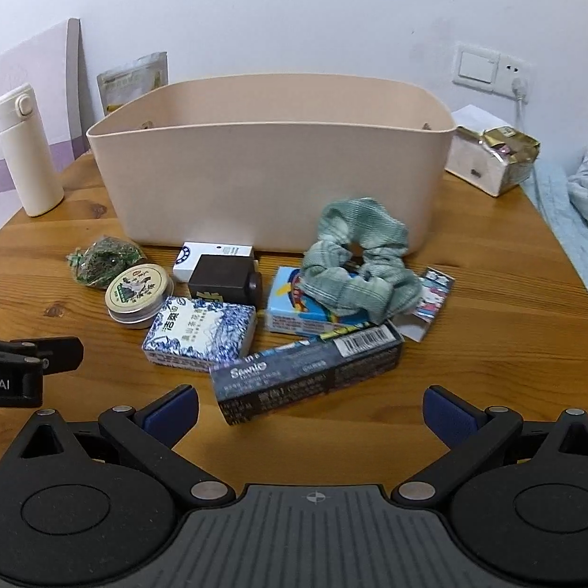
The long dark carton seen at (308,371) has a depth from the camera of 0.186 m.
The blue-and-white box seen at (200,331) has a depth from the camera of 0.204 m.
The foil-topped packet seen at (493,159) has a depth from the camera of 0.359 m.
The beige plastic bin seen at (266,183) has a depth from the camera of 0.225 m.
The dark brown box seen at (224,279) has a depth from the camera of 0.223 m.
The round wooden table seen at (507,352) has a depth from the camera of 0.225 m.
